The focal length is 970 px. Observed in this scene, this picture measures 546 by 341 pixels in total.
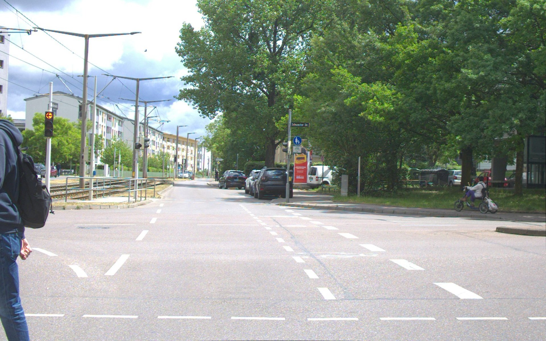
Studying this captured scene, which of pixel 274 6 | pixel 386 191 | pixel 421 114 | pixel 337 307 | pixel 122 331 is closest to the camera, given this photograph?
pixel 122 331

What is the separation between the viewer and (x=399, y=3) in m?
47.8

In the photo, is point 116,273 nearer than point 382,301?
No

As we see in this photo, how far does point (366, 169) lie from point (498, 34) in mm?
11410

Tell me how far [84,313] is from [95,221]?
15.4m

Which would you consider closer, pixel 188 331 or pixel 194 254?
pixel 188 331

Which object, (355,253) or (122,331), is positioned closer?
(122,331)

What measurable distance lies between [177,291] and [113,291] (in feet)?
2.40

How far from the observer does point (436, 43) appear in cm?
4266

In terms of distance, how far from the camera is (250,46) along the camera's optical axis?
79.6m

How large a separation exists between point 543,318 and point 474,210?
2690 centimetres

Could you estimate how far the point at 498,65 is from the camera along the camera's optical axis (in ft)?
111

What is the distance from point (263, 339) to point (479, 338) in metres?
1.83

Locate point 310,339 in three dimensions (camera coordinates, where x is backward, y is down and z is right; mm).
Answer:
(-8209, 1447, 328)

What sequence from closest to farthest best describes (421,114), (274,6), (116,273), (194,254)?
(116,273)
(194,254)
(421,114)
(274,6)

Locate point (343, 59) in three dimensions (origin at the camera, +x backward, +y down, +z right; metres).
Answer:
(-51.23, -5.60, 3.80)

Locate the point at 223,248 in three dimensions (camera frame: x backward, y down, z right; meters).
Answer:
(-16.97, 1.41, -0.82)

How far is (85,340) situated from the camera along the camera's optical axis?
26.5ft

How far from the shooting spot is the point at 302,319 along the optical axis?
9.30m

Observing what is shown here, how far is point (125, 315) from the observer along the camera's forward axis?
9.31m

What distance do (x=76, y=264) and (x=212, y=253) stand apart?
2.77 metres

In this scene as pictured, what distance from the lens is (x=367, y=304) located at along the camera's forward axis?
34.2ft

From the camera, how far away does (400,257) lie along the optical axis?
51.6 ft
